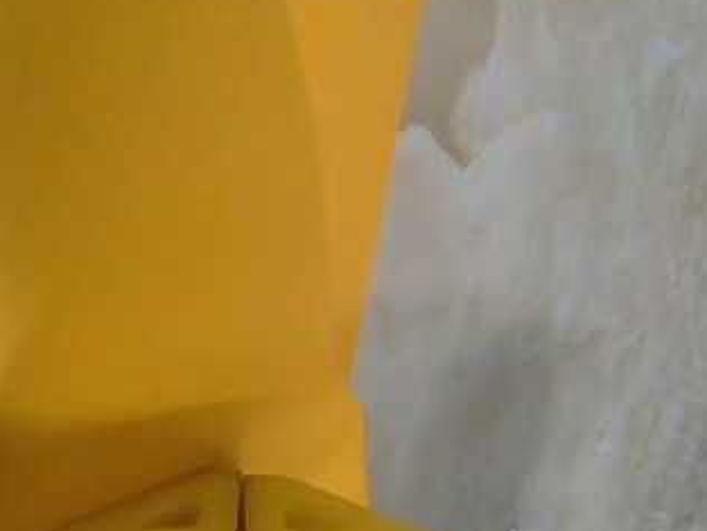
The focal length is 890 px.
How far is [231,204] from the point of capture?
0.09 m

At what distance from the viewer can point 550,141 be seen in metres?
0.16

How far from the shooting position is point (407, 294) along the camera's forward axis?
0.429 ft

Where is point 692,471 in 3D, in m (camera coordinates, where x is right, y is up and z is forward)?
(0.128, -0.078, 0.365)

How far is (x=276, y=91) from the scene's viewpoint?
0.284 ft

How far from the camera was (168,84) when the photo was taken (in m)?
0.08

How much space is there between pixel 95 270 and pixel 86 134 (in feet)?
0.04

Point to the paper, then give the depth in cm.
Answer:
(50, 93), 6.7 cm

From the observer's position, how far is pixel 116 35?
7.0 centimetres

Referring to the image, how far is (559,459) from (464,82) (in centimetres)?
11.8

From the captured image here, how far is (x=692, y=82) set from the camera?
21.8 centimetres

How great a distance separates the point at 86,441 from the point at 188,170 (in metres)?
0.03

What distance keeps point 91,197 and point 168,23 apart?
0.64 inches

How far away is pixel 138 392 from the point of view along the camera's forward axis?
0.275ft

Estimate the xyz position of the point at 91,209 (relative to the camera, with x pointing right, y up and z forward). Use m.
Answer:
(-0.022, 0.005, 0.074)

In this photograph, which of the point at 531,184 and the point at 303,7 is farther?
the point at 531,184

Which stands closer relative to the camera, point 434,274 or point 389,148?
point 389,148

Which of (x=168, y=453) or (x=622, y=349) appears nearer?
(x=168, y=453)
